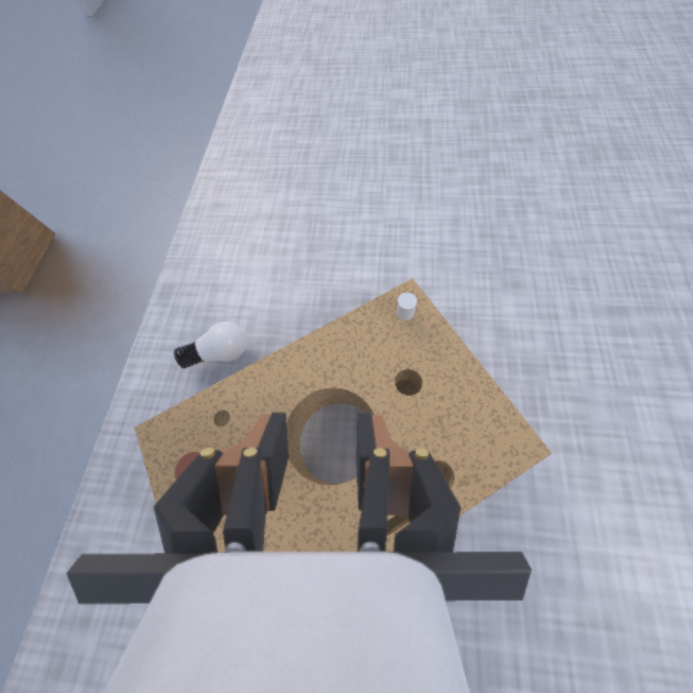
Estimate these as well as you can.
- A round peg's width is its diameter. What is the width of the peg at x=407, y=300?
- about 1.2 cm
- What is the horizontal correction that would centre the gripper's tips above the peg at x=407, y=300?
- about 9.6 cm
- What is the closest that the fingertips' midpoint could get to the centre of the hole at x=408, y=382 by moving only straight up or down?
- about 5.8 cm
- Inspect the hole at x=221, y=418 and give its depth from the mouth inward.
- about 0.5 cm
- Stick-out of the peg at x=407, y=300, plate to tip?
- about 1.5 cm
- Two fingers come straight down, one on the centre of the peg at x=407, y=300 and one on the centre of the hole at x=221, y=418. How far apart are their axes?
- about 13.2 cm
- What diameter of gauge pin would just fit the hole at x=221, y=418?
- about 1.0 cm
